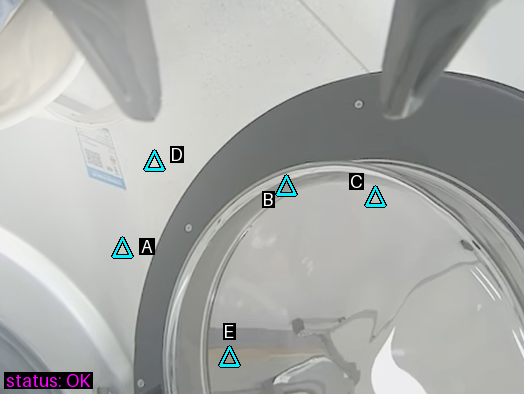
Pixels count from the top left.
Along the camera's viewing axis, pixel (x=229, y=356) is 19 in out.
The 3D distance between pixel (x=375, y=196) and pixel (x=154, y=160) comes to 24 in.
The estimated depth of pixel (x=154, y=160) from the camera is 39 in.
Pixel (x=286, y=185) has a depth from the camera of 18 in.
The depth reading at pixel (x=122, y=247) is 27 in.
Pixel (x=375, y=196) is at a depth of 18 in.
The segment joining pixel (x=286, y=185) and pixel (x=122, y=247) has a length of 12 in.
